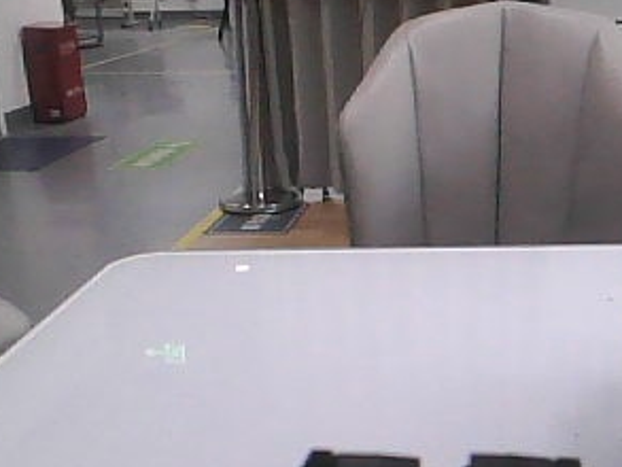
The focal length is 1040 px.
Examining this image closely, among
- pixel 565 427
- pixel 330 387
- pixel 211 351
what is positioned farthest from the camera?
pixel 211 351

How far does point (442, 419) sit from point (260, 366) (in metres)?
0.151

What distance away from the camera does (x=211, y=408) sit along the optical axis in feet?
2.122

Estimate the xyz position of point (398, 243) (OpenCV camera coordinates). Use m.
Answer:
(0.132, 0.014, 1.587)

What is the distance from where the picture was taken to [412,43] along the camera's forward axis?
5.182 feet

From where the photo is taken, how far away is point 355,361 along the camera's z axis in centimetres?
70.4

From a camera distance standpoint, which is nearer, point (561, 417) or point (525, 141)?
point (561, 417)

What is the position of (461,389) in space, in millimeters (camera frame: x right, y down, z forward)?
(94, 98, 645)

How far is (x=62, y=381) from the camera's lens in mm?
708

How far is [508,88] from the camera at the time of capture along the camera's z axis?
5.176 ft

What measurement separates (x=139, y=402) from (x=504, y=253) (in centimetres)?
38.4

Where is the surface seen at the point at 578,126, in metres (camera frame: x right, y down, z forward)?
(0.398, -0.161, 1.531)

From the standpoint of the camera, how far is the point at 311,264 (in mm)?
919

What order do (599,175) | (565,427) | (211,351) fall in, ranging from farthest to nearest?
(599,175) → (211,351) → (565,427)

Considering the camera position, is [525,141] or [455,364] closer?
[455,364]

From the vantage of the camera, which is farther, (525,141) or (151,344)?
(525,141)

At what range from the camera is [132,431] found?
62.6 cm

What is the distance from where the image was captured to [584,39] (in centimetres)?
153.1

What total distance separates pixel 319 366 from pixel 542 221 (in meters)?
0.956

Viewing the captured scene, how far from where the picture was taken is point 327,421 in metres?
0.617

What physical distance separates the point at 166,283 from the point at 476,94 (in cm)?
82.3

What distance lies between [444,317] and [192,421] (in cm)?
22.5

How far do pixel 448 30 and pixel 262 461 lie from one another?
3.678 feet
